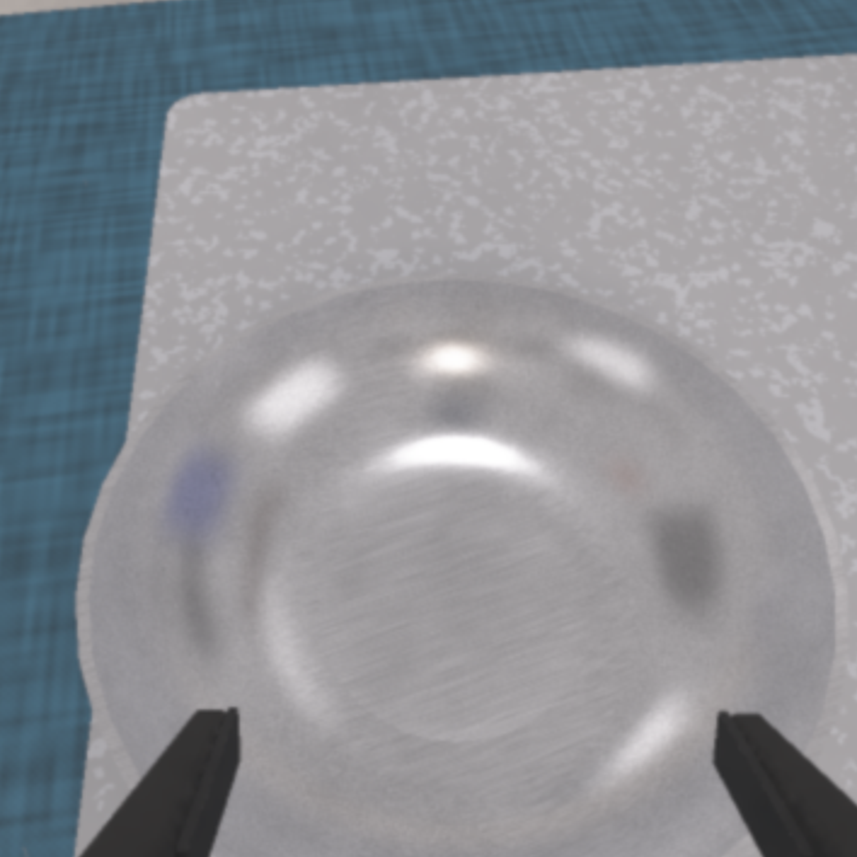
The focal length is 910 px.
What's the straight-line gap from fingertip to the bowl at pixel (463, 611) (cm)? Leave out the unit. 11.3
What's the straight-line gap from fingertip to the spot at pixel (788, 482) (cm)? Leave out the unit. 13.2
What's the straight-line gap from fingertip to the spot at pixel (640, 117) (cm)? Leave out the unit. 32.7
What's the straight-line gap from fingertip to the spot at pixel (282, 538) (cm)? Leave out the unit. 13.4
